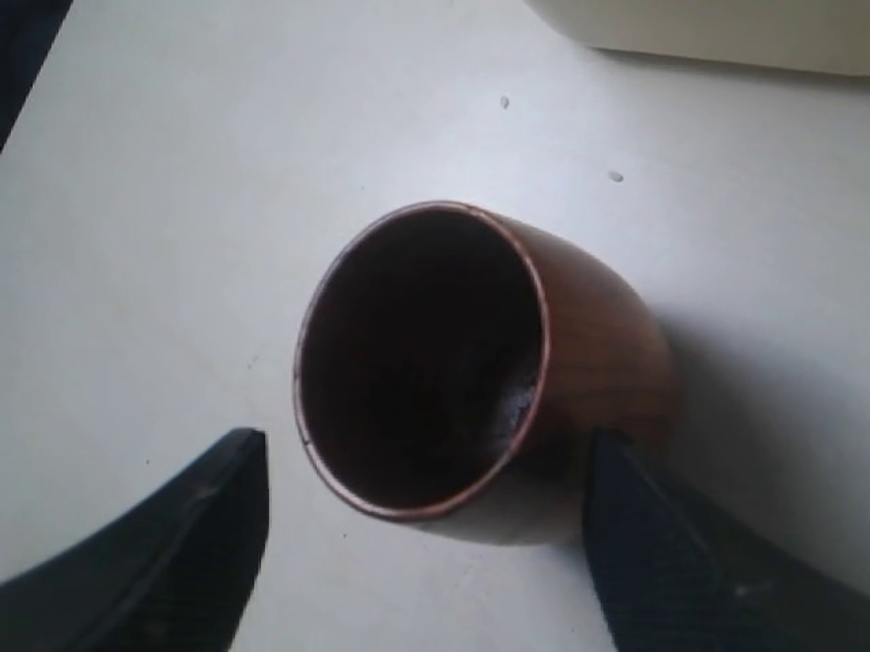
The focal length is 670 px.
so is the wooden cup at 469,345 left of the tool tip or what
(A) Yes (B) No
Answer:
B
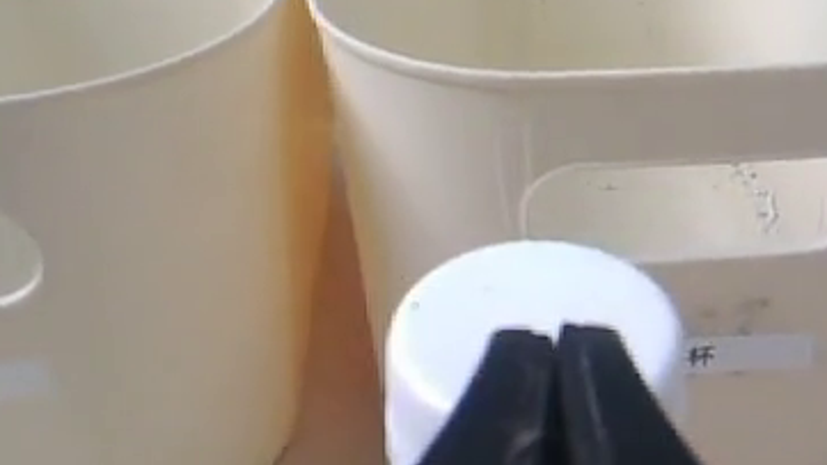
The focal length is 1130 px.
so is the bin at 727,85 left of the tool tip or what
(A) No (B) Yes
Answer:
A
